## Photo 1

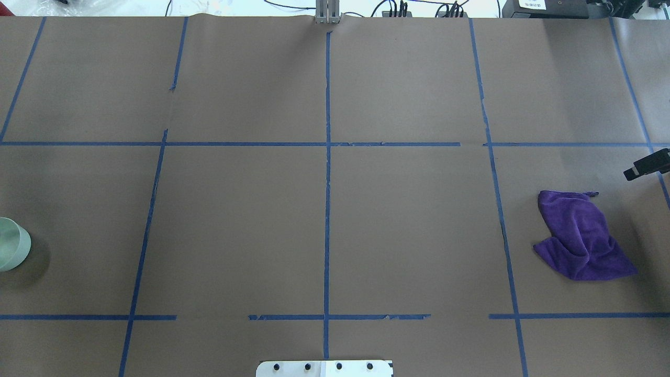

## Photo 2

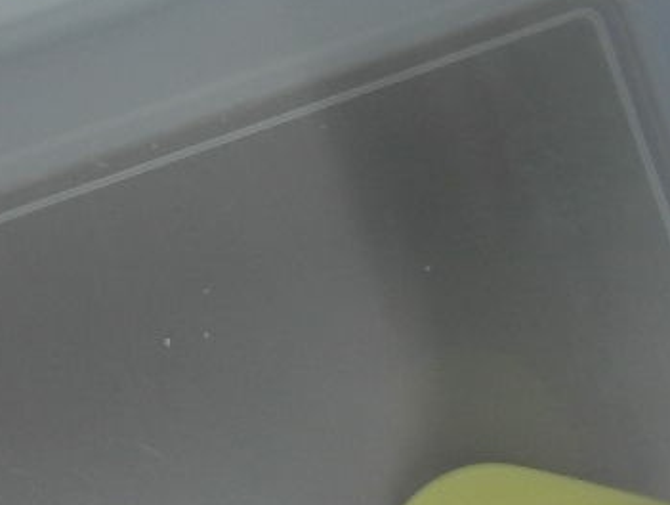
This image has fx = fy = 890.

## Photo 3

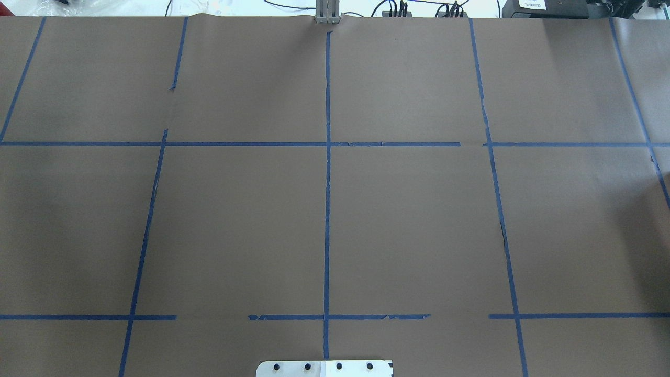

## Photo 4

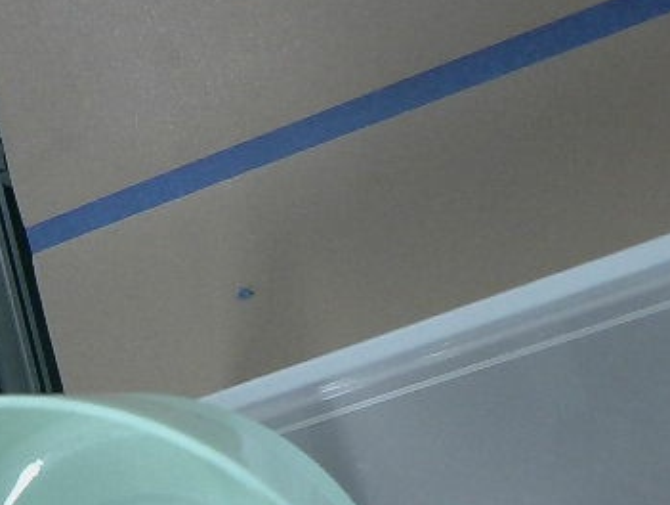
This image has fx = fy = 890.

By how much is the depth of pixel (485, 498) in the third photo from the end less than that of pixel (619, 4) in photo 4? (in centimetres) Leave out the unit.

5

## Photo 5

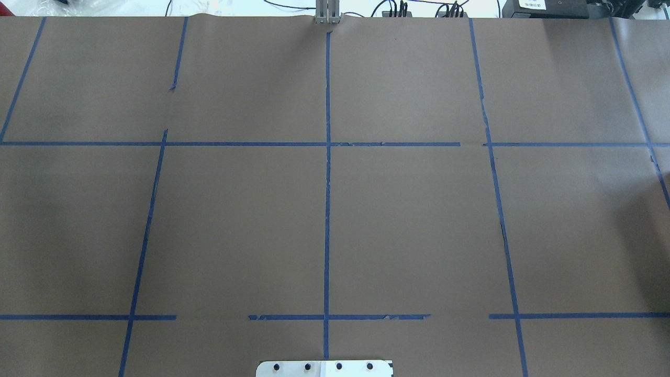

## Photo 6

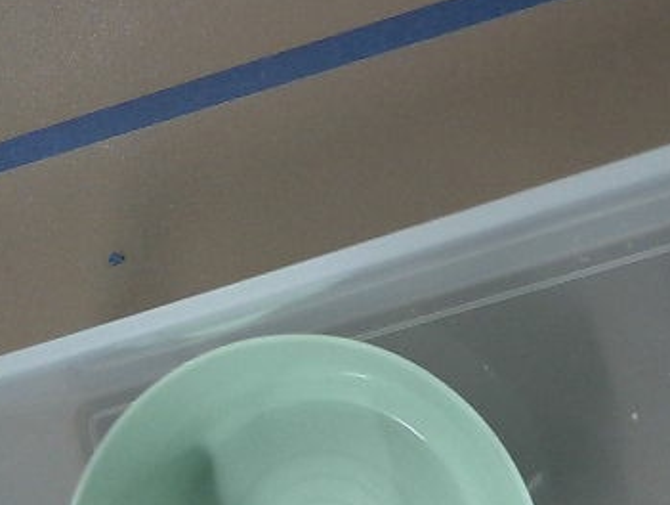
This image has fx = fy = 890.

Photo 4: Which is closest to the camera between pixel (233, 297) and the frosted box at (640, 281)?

frosted box at (640, 281)

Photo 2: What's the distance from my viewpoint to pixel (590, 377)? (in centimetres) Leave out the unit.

22

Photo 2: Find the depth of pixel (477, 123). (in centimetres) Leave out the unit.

22

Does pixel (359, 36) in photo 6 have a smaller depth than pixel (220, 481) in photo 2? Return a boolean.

false

